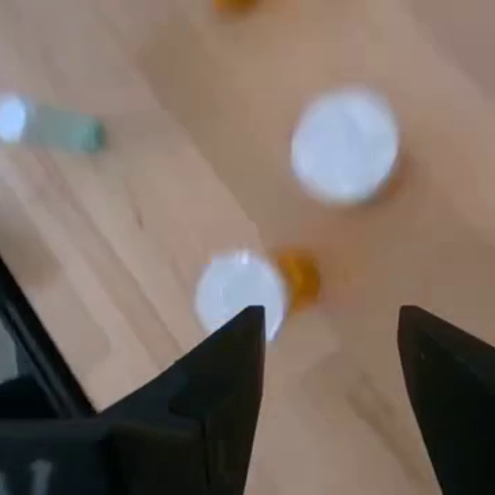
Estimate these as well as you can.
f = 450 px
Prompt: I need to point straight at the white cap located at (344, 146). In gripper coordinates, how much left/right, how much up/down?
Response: Right by 9 millimeters; up by 30 millimeters

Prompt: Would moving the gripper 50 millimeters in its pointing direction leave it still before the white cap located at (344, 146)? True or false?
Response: True

